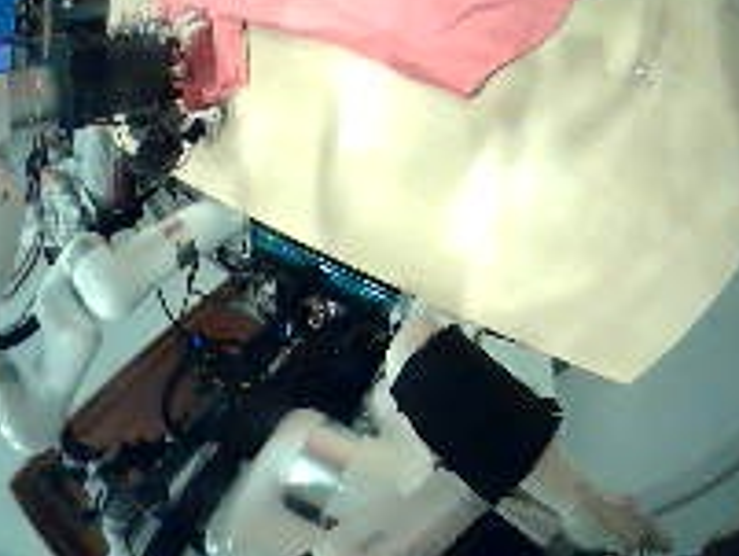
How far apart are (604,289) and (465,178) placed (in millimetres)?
219

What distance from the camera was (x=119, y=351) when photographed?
1215 millimetres

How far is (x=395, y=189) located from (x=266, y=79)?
8.62 inches

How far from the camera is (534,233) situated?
27.3 cm

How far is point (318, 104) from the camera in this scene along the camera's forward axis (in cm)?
27.8

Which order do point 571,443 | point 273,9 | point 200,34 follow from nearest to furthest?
point 273,9 < point 200,34 < point 571,443

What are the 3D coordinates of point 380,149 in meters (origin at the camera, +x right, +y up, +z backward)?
(0.013, 0.142, -0.285)

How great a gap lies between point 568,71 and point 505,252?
0.653 feet

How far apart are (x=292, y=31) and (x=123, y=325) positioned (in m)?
1.872

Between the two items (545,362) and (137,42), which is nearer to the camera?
(137,42)

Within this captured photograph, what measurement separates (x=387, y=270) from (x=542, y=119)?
264 mm

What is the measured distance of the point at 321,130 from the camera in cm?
29.8

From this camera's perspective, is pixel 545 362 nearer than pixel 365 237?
No

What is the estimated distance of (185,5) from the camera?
231 mm

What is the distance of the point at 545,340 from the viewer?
0.352m

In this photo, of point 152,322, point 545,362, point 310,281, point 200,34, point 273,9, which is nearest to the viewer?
point 273,9

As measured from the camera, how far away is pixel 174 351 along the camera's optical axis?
1.446 meters

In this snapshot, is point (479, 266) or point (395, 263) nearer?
point (479, 266)

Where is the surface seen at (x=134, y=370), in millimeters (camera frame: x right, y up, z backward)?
(-1304, -580, -1238)

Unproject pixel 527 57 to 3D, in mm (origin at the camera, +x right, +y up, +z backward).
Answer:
(144, 187, -174)

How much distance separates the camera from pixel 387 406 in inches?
11.95

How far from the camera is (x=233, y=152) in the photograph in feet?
1.223

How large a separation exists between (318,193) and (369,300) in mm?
229
